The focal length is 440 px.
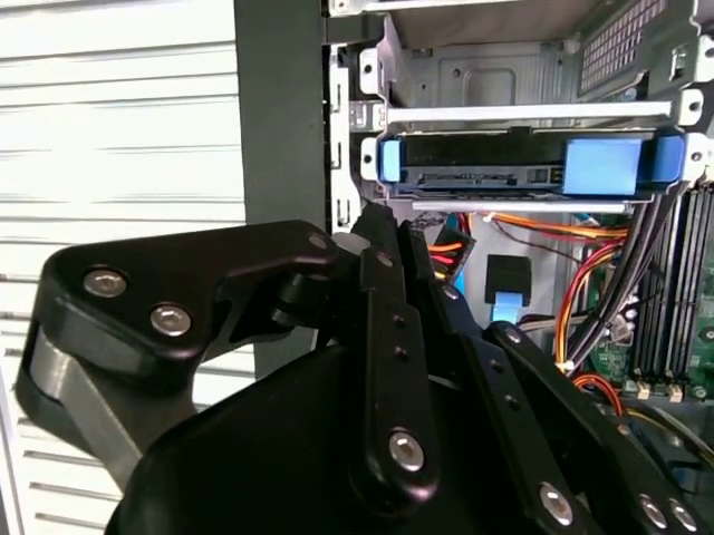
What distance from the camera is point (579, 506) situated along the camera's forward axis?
6.6 centimetres

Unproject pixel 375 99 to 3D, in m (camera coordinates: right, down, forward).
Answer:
(0.008, -0.070, 0.186)

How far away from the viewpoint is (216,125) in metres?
0.367

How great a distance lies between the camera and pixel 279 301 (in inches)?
4.18

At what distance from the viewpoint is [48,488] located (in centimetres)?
50.5

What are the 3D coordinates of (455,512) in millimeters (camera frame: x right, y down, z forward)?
(15, 37, 65)

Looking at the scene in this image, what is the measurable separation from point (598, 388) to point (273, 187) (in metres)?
0.278

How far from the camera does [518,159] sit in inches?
7.07

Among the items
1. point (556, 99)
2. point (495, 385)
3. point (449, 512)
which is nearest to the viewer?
point (449, 512)

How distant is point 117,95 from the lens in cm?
37.9

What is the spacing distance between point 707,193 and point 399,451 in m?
0.319

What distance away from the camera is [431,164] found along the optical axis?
18.7cm

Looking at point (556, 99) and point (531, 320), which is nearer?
point (531, 320)

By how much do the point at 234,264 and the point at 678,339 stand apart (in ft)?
1.098

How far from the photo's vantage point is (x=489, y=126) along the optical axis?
182mm

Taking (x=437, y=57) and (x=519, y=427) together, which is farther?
(x=437, y=57)

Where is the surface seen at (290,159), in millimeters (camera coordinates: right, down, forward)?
(-26, -42, 178)

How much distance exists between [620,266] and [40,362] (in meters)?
0.271

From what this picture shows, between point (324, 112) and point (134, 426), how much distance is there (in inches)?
5.52

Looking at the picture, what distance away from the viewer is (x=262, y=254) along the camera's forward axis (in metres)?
0.096

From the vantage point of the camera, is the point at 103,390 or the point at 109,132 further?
the point at 109,132

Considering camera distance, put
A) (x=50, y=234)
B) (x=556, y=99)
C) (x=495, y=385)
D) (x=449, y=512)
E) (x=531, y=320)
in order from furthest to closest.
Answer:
(x=50, y=234) > (x=556, y=99) > (x=531, y=320) > (x=495, y=385) > (x=449, y=512)

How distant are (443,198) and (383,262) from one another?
9.0 centimetres
